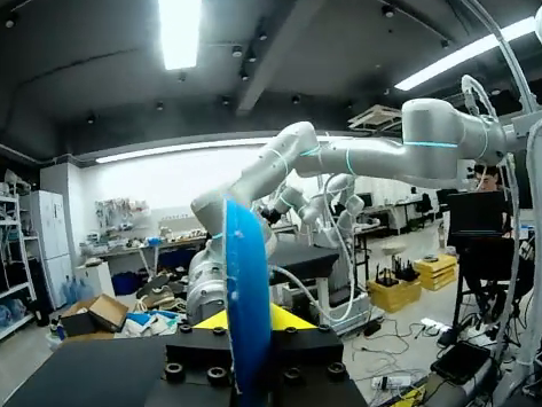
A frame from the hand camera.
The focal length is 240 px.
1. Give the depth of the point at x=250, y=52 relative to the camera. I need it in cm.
~294.8 centimetres
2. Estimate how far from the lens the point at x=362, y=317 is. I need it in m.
~1.665 metres
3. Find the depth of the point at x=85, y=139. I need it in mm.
~3573 millimetres
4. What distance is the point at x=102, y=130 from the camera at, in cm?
~369.5 centimetres
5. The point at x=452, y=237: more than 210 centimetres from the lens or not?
no
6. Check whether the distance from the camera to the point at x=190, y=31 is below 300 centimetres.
yes
